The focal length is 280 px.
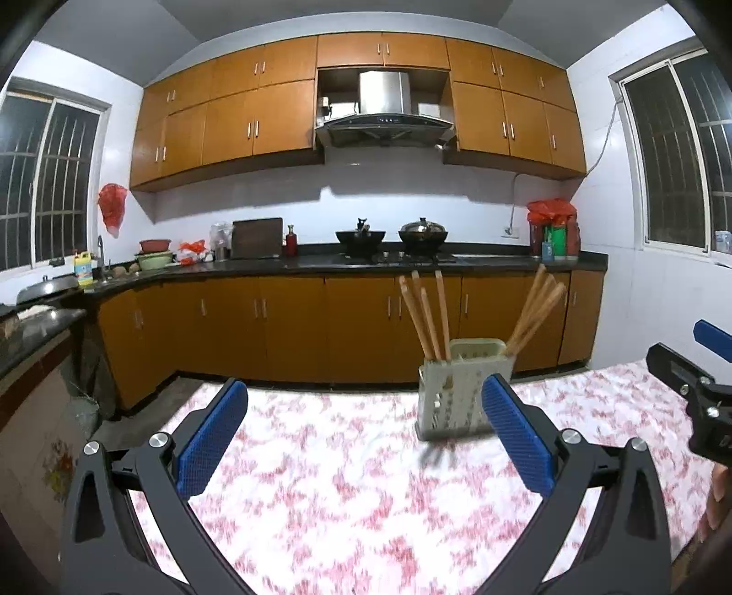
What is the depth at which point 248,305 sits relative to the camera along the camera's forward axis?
61.23 inches

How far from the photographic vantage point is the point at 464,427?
15.07 inches

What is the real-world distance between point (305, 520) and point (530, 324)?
14.69 inches

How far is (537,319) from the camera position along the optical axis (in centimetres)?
32.3

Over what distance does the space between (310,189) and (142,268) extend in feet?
4.971

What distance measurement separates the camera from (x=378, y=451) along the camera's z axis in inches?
14.68

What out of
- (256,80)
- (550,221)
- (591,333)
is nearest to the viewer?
(256,80)

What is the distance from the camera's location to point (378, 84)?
4.934 feet

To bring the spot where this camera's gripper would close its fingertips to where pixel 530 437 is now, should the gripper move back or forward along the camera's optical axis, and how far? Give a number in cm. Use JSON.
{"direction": "back", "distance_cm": 6.2}

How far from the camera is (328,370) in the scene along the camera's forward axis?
5.383 feet

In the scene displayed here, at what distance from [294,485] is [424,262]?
1.416 m

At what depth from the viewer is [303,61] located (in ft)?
4.599

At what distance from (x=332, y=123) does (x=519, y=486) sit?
1800 millimetres

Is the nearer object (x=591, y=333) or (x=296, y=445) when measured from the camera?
(x=296, y=445)

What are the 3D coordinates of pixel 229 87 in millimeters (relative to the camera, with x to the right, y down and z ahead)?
(-976, -1506, 1435)

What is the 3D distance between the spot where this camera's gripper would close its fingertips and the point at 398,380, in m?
1.602

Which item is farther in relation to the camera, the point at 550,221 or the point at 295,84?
the point at 550,221

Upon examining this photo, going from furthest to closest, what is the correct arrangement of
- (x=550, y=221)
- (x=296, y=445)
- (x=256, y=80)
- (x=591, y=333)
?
(x=550, y=221) > (x=591, y=333) > (x=256, y=80) > (x=296, y=445)

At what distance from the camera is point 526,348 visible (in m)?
1.602

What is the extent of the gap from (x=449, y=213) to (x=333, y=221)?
871 millimetres

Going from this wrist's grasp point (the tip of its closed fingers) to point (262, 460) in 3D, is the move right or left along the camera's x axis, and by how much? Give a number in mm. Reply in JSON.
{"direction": "left", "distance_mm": 146}

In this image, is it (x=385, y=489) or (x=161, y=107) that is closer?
(x=385, y=489)

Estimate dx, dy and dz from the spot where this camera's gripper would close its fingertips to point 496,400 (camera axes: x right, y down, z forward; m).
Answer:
(0.052, 0.006, -0.034)

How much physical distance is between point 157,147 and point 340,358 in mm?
2118

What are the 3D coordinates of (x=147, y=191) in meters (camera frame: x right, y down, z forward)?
(-1.921, -0.934, 1.802)

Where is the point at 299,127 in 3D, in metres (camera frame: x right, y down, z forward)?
(-0.416, -1.069, 1.522)

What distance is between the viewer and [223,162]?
1594 mm
